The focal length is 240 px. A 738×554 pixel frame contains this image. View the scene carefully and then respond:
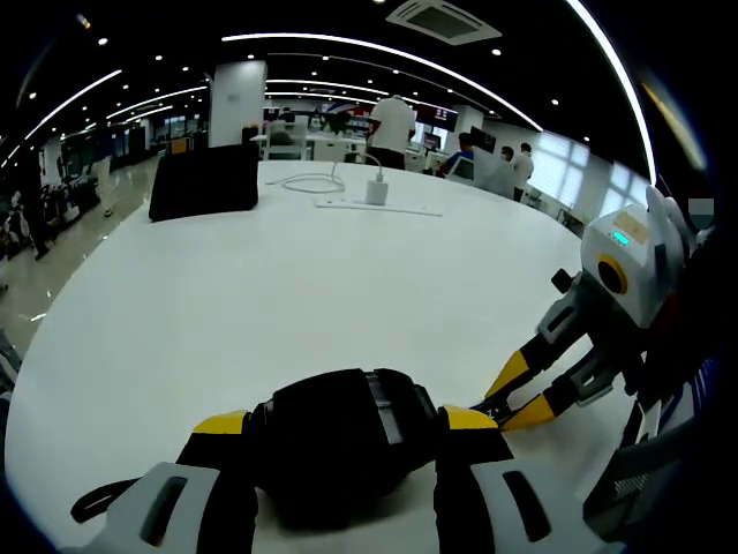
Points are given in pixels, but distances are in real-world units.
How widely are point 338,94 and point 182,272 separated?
6.615 m

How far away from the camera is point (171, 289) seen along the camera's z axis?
0.216m

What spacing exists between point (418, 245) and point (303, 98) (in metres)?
6.598

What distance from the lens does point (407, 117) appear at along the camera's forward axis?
7.574 ft

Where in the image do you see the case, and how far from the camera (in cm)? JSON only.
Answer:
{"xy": [340, 434], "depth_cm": 6.7}

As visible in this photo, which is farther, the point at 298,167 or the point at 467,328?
the point at 298,167

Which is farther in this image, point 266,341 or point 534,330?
point 534,330

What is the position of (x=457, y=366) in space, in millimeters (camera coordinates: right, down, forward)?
(89, 66, 198)

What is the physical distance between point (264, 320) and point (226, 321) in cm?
3.6

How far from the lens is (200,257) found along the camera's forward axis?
0.881ft

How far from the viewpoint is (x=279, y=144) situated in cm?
238.8

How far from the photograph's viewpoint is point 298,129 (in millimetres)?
2360

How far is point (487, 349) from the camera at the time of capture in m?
0.218

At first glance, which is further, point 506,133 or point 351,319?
point 506,133

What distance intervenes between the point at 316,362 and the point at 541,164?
6.234 metres

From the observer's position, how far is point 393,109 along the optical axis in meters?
2.250

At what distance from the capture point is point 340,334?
8.33 inches

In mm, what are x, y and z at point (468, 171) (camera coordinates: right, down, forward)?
(1249, -1342, 2300)
